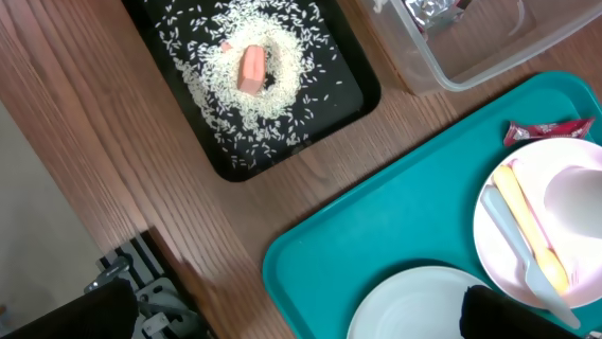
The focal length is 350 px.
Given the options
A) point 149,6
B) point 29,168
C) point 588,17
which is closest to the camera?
point 588,17

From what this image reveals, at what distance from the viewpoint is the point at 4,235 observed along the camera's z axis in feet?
3.522

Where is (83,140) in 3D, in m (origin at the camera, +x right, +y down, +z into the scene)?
(-0.240, -0.032, 0.377)

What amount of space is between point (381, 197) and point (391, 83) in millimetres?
127

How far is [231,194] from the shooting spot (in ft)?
1.262

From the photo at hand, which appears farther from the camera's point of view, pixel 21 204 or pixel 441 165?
pixel 21 204

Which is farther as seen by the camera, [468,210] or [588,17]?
[468,210]

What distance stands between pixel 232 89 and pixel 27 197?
3.497ft

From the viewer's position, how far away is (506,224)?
14.72 inches

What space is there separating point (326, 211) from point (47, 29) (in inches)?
14.19

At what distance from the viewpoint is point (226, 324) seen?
1.281ft

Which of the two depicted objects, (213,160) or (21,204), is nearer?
(213,160)

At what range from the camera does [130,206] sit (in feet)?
1.257

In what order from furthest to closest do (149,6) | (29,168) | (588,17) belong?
1. (29,168)
2. (149,6)
3. (588,17)

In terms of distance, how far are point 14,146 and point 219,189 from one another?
3.479ft

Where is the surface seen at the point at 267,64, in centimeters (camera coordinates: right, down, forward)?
(-3.6, -11.4, 37.6)

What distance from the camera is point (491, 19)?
37.9 cm

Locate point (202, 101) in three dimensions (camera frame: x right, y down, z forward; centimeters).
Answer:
(-10.7, -7.4, 37.7)

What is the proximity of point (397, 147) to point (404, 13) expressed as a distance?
147 mm

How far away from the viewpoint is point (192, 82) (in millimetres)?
376

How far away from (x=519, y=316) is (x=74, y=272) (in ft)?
4.242

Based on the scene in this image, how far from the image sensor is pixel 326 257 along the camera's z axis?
1.263ft

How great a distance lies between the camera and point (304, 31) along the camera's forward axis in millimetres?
375
